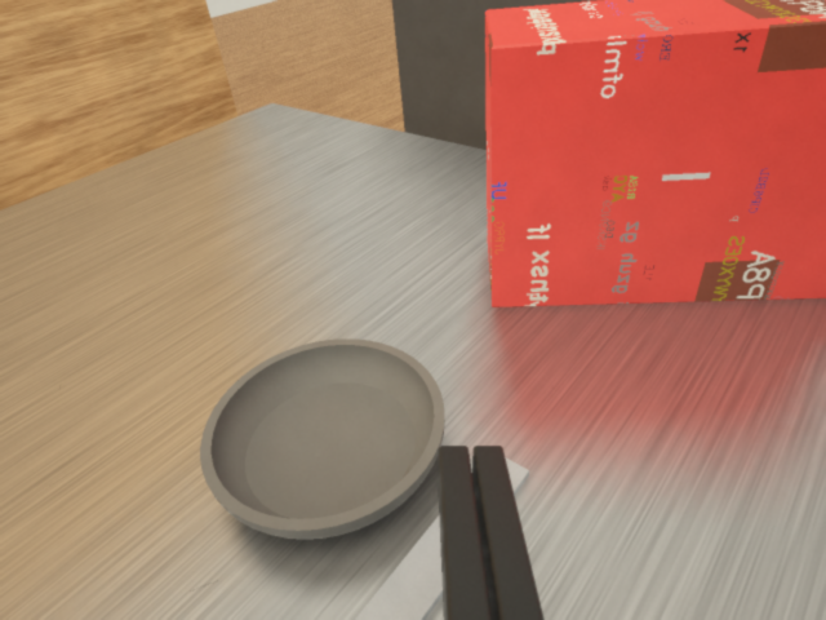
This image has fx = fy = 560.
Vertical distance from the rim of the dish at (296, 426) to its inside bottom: 14 millimeters
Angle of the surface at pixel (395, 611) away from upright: 90°
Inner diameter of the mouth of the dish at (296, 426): 80 millimeters
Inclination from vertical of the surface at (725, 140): 0°
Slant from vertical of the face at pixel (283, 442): 90°
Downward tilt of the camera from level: 38°
